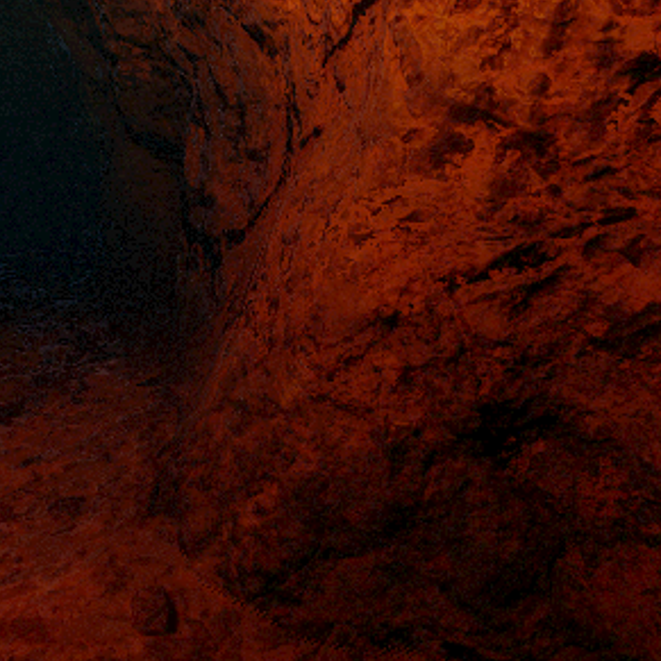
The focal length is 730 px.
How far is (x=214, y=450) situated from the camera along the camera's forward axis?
98.9 inches

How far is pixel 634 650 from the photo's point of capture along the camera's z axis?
1.91 m

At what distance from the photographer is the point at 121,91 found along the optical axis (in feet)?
15.7

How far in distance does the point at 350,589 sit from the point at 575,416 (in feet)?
2.42

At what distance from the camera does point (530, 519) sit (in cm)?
205

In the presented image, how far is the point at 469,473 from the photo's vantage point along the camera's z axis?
6.73 feet

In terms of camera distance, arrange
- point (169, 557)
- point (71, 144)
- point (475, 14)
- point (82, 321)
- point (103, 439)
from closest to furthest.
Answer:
1. point (475, 14)
2. point (169, 557)
3. point (103, 439)
4. point (82, 321)
5. point (71, 144)

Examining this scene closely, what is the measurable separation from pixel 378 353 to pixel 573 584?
0.74 m

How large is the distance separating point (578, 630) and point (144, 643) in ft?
3.53

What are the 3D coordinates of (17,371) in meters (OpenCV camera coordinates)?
(-1.68, 0.18, 3.98)

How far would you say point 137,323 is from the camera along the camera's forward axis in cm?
450

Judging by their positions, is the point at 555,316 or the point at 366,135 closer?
the point at 555,316

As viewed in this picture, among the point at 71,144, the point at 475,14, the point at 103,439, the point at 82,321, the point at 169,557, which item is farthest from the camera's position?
the point at 71,144

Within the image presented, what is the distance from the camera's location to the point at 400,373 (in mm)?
2089

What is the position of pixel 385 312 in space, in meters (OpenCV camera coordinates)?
(0.15, -0.07, 2.11)

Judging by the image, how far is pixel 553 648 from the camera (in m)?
1.97

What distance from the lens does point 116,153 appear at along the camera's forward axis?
5228 millimetres

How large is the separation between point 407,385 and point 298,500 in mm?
439

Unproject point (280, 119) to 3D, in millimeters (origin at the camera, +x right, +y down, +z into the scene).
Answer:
(-251, -1064, 3482)

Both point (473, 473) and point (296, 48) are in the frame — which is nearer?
point (473, 473)

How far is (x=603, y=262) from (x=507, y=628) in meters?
0.94

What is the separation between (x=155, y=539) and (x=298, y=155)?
1599 millimetres

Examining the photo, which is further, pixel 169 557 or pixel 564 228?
pixel 169 557
